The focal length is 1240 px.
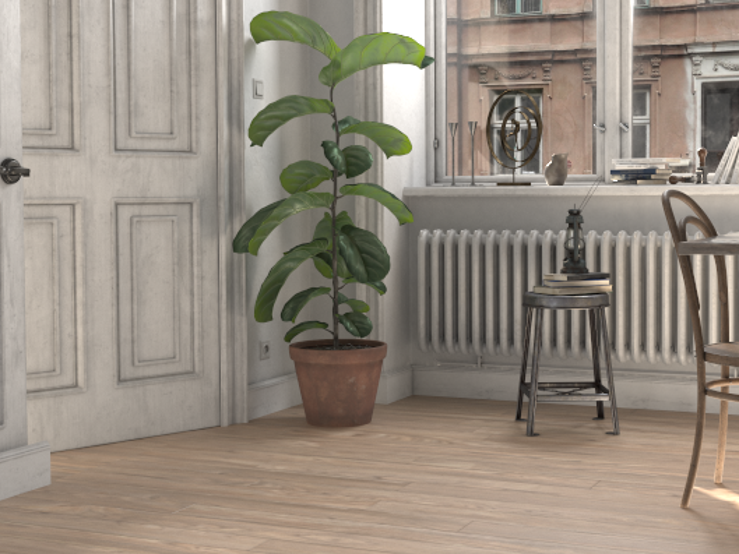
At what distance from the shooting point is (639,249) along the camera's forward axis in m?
4.98

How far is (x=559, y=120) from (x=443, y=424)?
1537 millimetres

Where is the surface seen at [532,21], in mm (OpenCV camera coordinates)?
(739, -1156, 5539)

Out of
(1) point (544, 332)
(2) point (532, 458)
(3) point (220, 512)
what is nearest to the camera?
(3) point (220, 512)

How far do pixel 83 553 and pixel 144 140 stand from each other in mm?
1902

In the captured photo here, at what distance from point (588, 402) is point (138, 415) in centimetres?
189

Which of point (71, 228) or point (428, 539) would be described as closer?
point (428, 539)

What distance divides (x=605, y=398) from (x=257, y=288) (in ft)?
4.91

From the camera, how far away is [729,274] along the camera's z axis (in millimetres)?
4814

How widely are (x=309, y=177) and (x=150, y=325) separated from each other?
2.91 feet

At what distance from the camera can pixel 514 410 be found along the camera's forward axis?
17.0ft

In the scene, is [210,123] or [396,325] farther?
[396,325]

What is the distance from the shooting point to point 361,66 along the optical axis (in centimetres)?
487

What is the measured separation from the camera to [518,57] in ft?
18.3

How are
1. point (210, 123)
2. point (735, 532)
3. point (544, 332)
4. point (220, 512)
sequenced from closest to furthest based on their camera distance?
point (735, 532) → point (220, 512) → point (210, 123) → point (544, 332)

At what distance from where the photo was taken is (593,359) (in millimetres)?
4939

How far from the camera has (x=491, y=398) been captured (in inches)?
215

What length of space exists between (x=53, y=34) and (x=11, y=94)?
0.63 metres

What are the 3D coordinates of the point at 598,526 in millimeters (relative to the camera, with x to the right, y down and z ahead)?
(624, 680, 3362)

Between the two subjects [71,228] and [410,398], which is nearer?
[71,228]

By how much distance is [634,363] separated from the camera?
205 inches

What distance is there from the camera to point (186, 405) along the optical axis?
15.8 feet

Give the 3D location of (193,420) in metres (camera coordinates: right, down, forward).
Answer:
(-0.68, 0.55, 4.86)
